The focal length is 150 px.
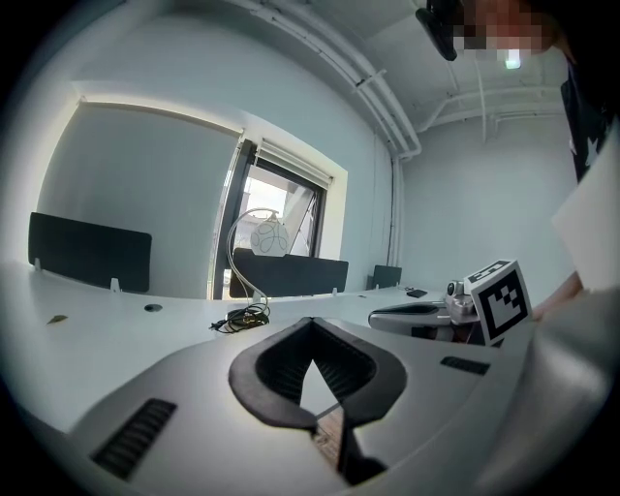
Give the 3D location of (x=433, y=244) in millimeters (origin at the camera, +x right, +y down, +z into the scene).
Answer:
(1614, -45, 1566)

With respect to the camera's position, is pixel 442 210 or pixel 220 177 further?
pixel 442 210

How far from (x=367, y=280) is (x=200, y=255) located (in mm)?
1429

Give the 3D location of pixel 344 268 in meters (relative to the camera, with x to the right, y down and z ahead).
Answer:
(0.249, 0.147, 1.011)

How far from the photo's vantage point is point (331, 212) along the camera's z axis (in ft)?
3.988

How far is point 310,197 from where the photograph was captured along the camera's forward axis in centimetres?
135.8

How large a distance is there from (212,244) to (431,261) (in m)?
2.278

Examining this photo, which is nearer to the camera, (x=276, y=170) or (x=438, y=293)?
(x=276, y=170)

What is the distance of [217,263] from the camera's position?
783 millimetres

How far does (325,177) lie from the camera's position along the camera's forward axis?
120.3 centimetres

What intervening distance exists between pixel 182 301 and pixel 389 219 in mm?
2100

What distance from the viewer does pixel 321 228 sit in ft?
4.218

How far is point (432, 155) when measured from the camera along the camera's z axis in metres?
1.544

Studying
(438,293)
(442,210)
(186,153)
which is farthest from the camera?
(442,210)

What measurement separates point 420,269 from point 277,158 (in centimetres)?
206.1

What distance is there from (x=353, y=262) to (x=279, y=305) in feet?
2.574

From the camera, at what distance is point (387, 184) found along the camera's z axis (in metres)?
1.681

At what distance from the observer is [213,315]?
0.428 metres

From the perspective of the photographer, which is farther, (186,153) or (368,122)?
(368,122)

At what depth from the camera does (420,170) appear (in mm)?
1688

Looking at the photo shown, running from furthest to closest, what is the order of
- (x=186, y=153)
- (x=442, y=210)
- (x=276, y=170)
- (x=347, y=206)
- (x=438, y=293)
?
(x=442, y=210)
(x=438, y=293)
(x=347, y=206)
(x=276, y=170)
(x=186, y=153)

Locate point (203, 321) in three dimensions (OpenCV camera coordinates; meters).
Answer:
(-0.331, 0.231, 0.375)

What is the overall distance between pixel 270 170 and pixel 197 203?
1.938ft
